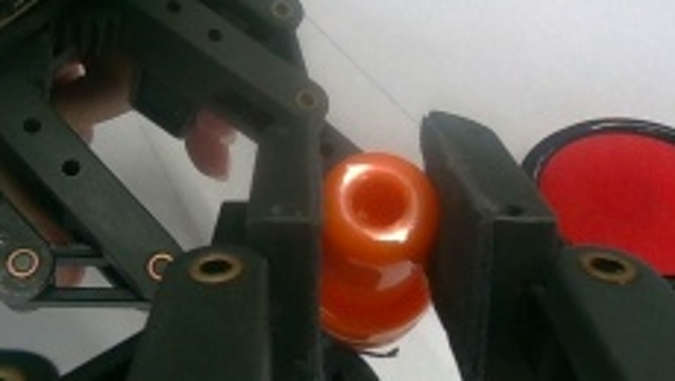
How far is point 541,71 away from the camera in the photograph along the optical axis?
10.09 inches

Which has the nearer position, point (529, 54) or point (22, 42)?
point (22, 42)

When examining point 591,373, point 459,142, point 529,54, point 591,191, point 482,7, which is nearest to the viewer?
point 591,373

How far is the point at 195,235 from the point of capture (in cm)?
22.3

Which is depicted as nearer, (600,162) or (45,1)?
(45,1)

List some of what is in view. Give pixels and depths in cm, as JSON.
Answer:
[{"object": "knob", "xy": [377, 206], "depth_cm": 9.5}]

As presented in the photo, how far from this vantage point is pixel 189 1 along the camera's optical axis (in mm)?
139

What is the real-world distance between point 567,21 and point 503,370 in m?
0.23

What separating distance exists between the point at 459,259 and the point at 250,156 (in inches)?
6.65

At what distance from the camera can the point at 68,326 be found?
0.20m

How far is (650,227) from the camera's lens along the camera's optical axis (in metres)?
0.19

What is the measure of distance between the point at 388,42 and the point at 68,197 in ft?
0.62

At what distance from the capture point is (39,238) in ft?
0.39

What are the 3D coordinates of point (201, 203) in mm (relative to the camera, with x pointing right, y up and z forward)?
(-50, -5, 232)

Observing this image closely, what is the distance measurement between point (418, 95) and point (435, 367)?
0.12 m

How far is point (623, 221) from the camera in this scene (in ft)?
0.63

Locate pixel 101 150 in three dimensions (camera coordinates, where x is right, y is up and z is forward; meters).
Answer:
(-0.097, 0.016, 0.256)

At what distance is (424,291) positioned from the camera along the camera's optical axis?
0.10m
